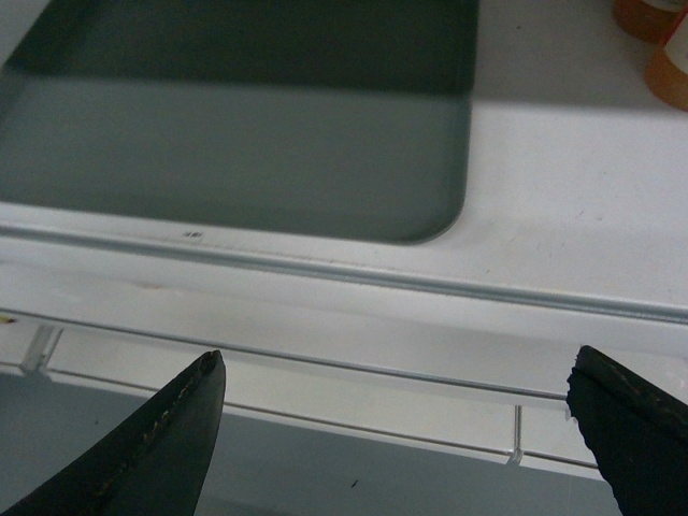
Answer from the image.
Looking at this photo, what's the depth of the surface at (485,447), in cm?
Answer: 66.5 cm from the camera.
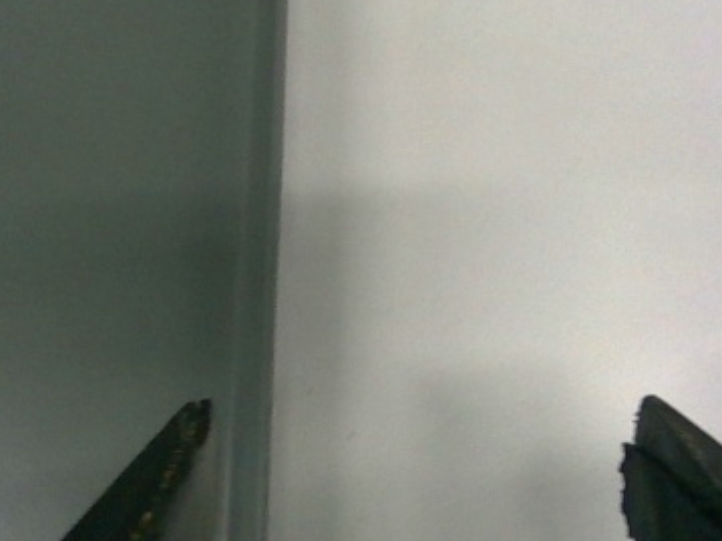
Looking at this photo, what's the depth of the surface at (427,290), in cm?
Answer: 16.3 cm from the camera.
